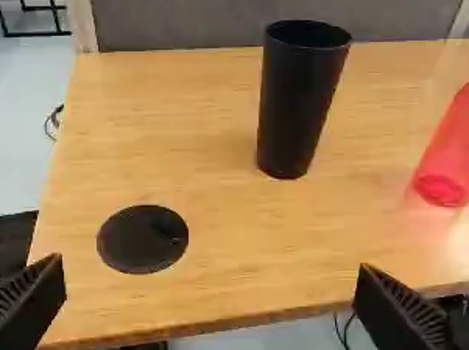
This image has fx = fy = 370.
Q: Planning a pinch grasp: is the black cup at (304, 52) narrower than the 0.04 metres finger gap?
A: No.
Q: How long is it, the black cup at (304, 52)?
A: 0.178 metres.
